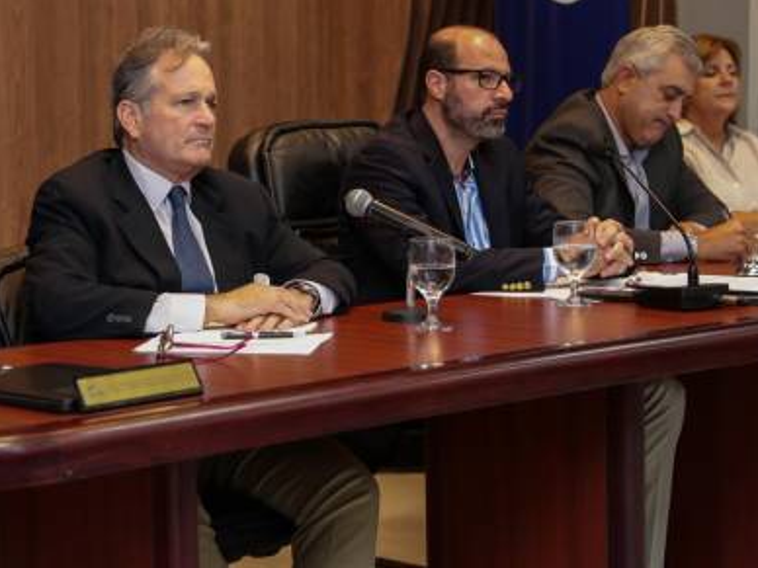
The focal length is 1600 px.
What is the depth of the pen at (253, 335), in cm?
255.3
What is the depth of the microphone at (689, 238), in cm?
277.9
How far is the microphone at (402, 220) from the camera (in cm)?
285.4
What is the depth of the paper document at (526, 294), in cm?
307.8
